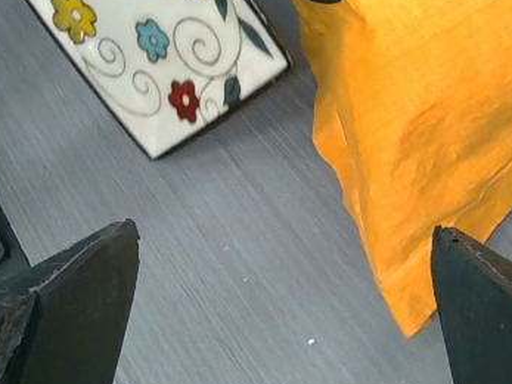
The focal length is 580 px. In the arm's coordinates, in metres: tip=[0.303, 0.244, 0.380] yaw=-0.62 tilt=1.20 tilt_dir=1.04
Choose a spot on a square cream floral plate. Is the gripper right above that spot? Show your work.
Square cream floral plate: at (173, 43)
Spot straight below the gripper: (378, 323)
Error right in the image ≈ -0.152 m
Error up in the image ≈ 0.217 m
Image right, in the arm's axes = (cos(yaw), sin(yaw)) = (cos(-0.62), sin(-0.62)) = (0.814, -0.581)
Image up, in the arm's axes = (-sin(yaw), cos(yaw)) = (0.581, 0.814)
Move = error right × image right + error up × image up = -0.152 × (0.814, -0.581) + 0.217 × (0.581, 0.814) = (0.002, 0.265) m
Target = tip + move = (0.303, 0.244) + (0.002, 0.265) = (0.305, 0.509) m
Distance to move = √(0.002² + 0.265²) = 0.265 m
Lined up (within 0.02 m)? 0.265 ≥ 0.02, so no
